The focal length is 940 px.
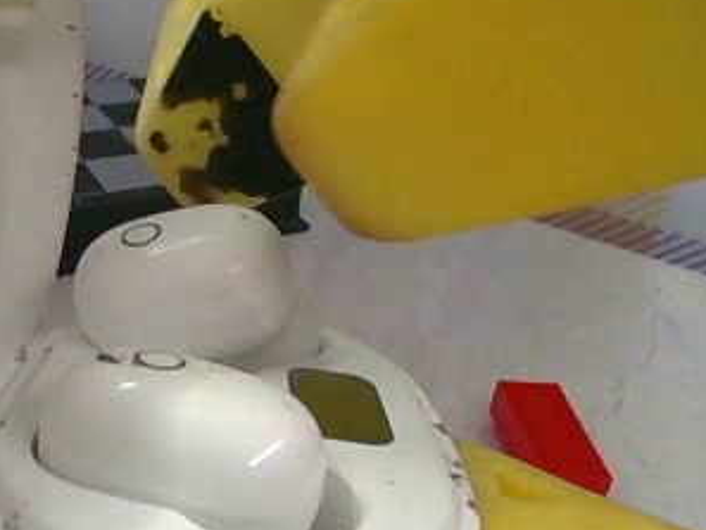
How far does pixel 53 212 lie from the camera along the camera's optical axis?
0.321 ft

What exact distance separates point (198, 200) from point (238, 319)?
33mm

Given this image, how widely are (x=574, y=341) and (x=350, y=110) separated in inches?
20.27

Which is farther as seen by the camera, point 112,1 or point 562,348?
point 112,1

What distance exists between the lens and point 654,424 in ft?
1.683

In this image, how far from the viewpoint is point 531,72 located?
0.220ft

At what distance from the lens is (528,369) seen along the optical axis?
533 mm

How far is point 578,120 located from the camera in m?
0.069

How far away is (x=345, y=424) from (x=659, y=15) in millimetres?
39

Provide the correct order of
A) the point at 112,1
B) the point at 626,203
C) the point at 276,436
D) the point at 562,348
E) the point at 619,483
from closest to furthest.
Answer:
1. the point at 276,436
2. the point at 619,483
3. the point at 562,348
4. the point at 626,203
5. the point at 112,1

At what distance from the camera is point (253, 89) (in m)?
0.116

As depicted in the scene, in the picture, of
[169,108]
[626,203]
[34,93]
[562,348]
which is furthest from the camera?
[626,203]

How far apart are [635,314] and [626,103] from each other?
1.835 ft

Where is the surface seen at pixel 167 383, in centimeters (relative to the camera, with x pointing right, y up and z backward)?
(-1.3, -0.8, -6.6)

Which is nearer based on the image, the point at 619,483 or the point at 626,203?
the point at 619,483

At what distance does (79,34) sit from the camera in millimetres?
91

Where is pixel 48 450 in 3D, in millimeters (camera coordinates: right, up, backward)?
(-21, -13, -64)

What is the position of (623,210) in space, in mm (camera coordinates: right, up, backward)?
(203, 44, -748)

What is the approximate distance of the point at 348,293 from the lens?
56.4 centimetres

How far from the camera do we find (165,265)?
85 mm

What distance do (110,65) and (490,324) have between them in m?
0.469

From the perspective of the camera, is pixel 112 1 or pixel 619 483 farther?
pixel 112 1

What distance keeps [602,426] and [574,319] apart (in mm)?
95
